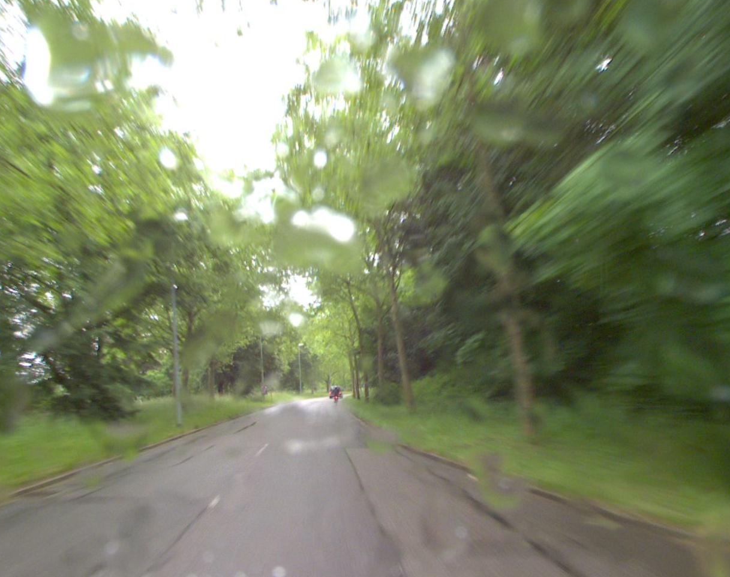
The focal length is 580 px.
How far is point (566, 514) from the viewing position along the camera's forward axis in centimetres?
669

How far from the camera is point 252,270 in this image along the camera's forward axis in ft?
115

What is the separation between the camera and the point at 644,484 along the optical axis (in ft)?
22.3

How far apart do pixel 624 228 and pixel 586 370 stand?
8555 mm

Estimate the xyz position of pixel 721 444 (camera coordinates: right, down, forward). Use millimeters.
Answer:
(4992, 2222, 8462)

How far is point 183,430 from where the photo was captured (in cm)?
2097

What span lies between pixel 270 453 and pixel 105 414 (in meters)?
11.2

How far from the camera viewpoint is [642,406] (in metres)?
12.4

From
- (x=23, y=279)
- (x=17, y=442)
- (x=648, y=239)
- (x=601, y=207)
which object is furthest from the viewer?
(x=23, y=279)

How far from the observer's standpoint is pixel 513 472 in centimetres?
879

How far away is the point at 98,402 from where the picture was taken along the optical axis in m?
22.8

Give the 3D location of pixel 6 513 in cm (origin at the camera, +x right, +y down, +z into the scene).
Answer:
(-518, 316, 757)

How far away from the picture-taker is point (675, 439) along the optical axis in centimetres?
866

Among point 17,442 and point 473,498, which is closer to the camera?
point 473,498

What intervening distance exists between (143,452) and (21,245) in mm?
6606

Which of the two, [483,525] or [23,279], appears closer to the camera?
[483,525]

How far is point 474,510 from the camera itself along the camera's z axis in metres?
7.01

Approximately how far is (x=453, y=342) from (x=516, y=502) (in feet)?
38.9

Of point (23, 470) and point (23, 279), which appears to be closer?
point (23, 470)

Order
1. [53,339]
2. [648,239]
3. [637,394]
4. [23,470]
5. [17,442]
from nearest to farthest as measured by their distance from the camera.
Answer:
1. [648,239]
2. [23,470]
3. [637,394]
4. [17,442]
5. [53,339]

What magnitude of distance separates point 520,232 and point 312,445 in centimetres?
1073

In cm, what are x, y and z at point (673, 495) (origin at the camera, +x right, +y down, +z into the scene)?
(326, 220, 625)

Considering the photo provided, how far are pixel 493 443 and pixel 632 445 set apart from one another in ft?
8.16
